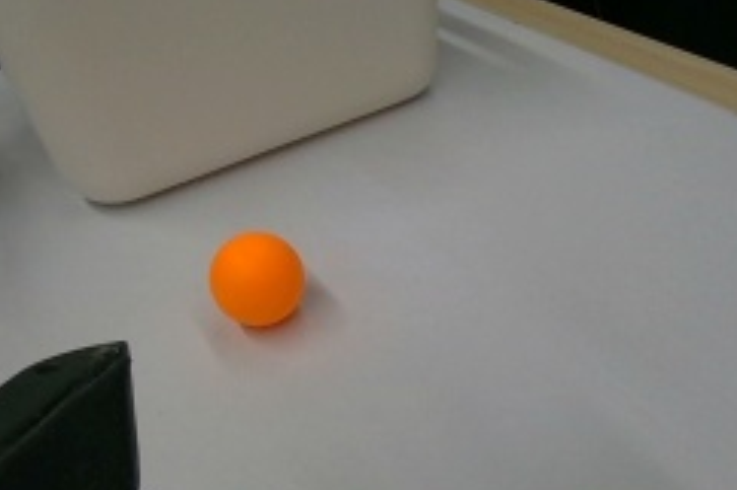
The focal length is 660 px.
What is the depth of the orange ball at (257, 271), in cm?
27.3
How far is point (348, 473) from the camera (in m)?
0.233
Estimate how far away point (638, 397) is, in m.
0.247
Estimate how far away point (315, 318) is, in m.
0.293
